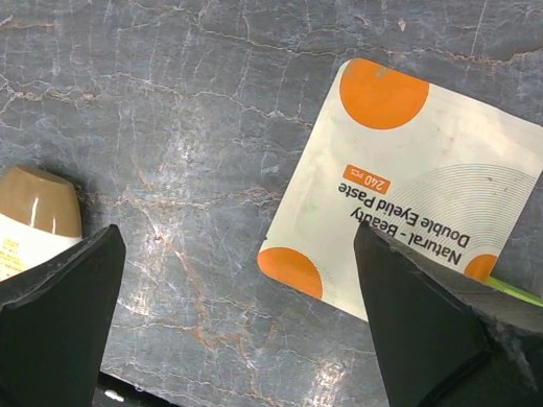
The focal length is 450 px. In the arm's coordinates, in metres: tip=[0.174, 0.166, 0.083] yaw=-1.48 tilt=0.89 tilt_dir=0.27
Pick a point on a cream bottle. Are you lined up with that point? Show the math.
Cream bottle: at (28, 225)
Where the gripper would land if lowered straight down: (272, 216)
Error right in the picture ≈ -0.119 m
Error up in the picture ≈ -0.005 m
Picture right, in the arm's axes = (cos(yaw), sin(yaw)) = (cos(-1.48), sin(-1.48)) = (0.091, -0.996)
Picture up, in the arm's axes = (-sin(yaw), cos(yaw)) = (0.996, 0.091)
Move = error right × picture right + error up × picture up = -0.119 × (0.091, -0.996) + (-0.005) × (0.996, 0.091) = (-0.016, 0.118) m
New position = tip + move = (0.174, 0.166) + (-0.016, 0.118) = (0.158, 0.284) m
Distance to move = √((-0.016)² + 0.118²) = 0.119 m
Lined up (within 0.02 m)? 0.119 ≥ 0.02, so no
